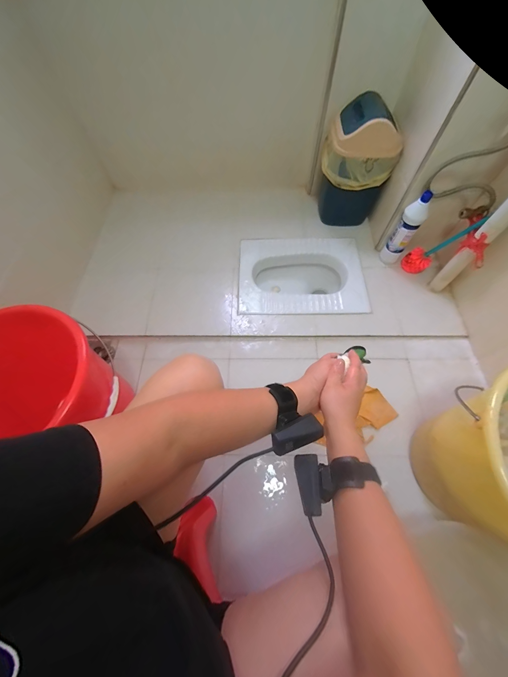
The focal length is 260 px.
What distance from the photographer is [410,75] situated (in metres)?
0.848

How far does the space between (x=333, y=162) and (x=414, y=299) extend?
575 millimetres

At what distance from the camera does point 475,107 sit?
2.011ft

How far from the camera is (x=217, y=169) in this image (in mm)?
816

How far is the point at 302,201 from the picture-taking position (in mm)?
1024

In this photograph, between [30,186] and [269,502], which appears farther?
[269,502]

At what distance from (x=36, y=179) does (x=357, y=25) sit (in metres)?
1.010

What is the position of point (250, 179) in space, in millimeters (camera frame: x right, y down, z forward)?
(-13, -556, 893)

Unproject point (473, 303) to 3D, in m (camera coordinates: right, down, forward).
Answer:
(0.742, -0.117, 0.866)

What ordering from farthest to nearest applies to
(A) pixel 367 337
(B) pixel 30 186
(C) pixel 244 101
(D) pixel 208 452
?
(A) pixel 367 337
(C) pixel 244 101
(B) pixel 30 186
(D) pixel 208 452

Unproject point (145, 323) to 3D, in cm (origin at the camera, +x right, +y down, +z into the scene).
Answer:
(-43.9, -6.3, 103.7)

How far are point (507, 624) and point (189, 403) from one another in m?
0.826

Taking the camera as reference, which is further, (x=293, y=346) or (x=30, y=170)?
(x=293, y=346)

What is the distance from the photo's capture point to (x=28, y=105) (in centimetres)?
22.6

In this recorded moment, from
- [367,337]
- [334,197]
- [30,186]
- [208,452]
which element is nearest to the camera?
[208,452]

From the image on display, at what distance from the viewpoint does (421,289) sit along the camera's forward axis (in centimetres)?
97.2

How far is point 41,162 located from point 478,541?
110.0cm

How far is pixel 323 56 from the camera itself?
31.06 inches

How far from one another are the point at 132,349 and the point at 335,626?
0.876 meters

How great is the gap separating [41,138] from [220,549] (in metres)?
0.860

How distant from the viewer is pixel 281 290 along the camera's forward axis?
1120mm

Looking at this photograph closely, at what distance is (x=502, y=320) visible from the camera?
0.767 meters

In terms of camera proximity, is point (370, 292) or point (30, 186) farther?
point (370, 292)
